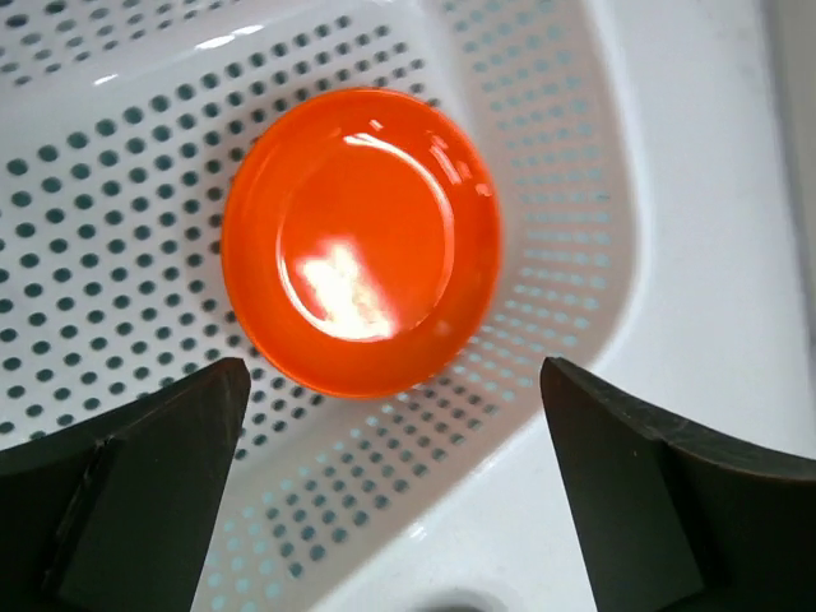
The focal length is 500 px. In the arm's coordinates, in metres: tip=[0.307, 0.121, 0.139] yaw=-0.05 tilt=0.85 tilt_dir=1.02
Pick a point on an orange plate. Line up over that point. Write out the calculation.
Orange plate: pixel (360, 240)
Where the gripper would land: (295, 314)
Gap right in the picture ≈ 0.033 m
Gap up in the picture ≈ 0.035 m
Picture right, in the arm's axes = (cos(yaw), sin(yaw)) = (cos(-0.05), sin(-0.05)) = (0.999, -0.050)
Picture up, in the arm's axes = (-sin(yaw), cos(yaw)) = (0.050, 0.999)
Move = gap right · picture right + gap up · picture up = 0.033 · (0.999, -0.050) + 0.035 · (0.050, 0.999) = (0.035, 0.033) m
New position = tip + move = (0.307, 0.121) + (0.035, 0.033) = (0.342, 0.154) m
Length of the move = √(0.035² + 0.033²) = 0.048 m
Already lined up (within 0.02 m)? 0.048 ≥ 0.02, so no
